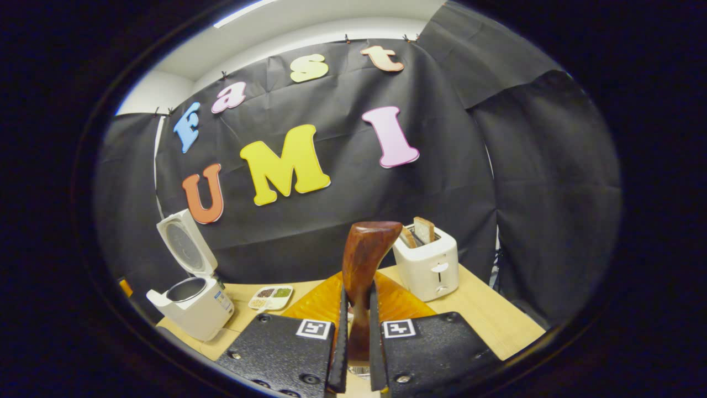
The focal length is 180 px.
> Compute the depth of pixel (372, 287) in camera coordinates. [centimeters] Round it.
11
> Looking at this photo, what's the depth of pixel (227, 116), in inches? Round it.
24
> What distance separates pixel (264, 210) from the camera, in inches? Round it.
27
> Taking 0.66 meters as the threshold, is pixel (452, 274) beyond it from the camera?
No
